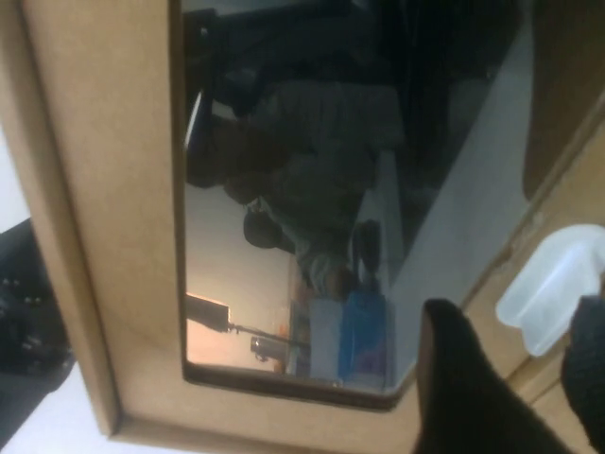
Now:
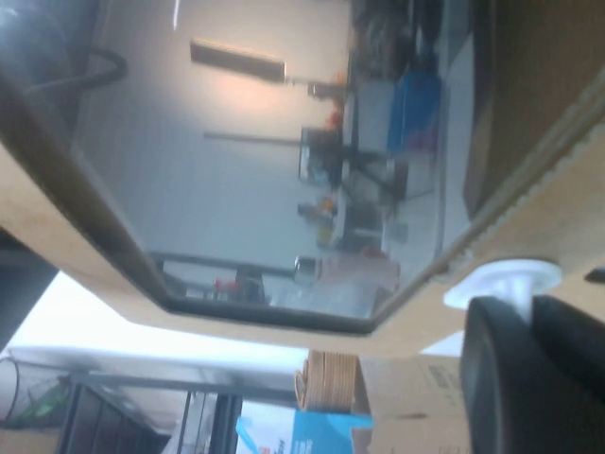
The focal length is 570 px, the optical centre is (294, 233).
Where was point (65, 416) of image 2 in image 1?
out of view
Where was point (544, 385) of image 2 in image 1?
on the gripper
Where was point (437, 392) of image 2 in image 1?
out of view
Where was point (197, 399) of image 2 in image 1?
out of view
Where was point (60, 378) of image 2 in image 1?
out of view
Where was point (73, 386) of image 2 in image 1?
out of view
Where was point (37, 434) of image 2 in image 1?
out of view
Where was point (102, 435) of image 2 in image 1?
out of view
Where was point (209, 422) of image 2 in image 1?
out of view
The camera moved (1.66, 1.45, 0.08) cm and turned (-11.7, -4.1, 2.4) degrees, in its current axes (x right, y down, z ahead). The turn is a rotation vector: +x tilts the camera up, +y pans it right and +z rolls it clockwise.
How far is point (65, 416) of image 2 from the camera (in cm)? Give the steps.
Match in image 1: out of view, so can't triangulate
Estimated depth ≈ 169.7 cm
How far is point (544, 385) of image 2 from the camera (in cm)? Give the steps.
Match in image 1: it moves with the camera, so can't triangulate
Estimated depth ≈ 7.9 cm
